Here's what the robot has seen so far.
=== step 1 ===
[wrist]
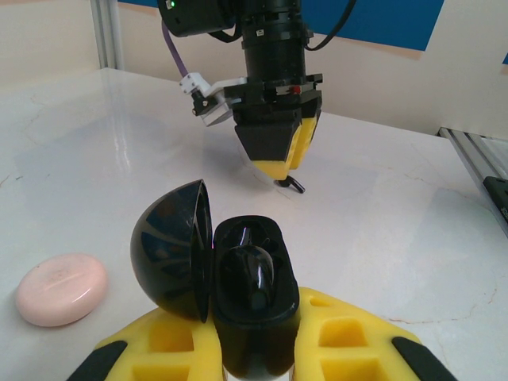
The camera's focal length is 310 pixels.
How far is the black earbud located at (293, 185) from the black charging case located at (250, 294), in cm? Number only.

28.2

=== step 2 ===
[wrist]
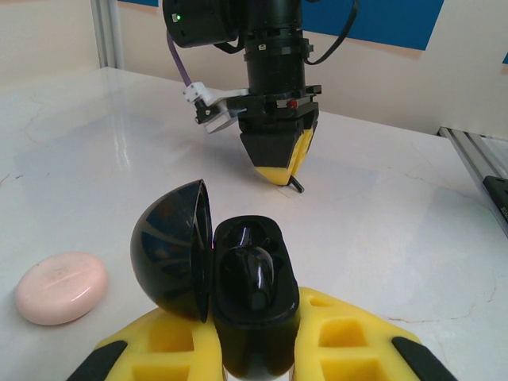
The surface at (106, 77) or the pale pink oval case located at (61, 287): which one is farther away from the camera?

surface at (106, 77)

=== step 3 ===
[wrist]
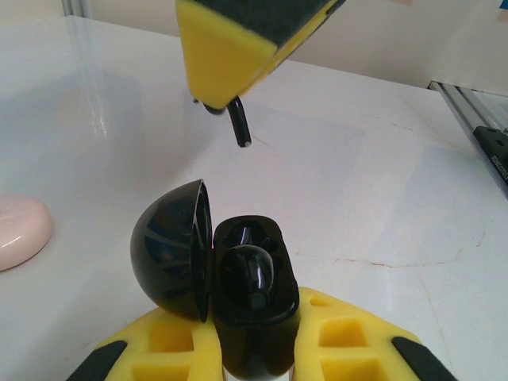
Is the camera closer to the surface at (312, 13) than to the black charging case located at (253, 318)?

nope

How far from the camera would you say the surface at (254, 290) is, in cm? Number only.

6.5

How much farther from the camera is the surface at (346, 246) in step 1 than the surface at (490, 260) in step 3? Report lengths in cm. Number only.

6.3

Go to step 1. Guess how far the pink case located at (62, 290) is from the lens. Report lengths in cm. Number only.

18.2

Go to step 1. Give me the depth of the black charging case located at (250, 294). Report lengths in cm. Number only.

6.5

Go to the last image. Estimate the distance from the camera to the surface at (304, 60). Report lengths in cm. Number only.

60.3

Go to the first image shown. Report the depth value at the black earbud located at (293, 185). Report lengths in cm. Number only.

34.2

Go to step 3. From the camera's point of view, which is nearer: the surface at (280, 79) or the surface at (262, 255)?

surface at (262, 255)

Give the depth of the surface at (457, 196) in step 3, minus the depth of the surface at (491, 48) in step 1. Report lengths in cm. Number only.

-24.4

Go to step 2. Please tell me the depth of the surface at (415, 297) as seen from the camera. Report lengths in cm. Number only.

23.5

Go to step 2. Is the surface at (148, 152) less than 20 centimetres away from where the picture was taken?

nope

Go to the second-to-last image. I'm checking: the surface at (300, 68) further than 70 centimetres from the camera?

nope

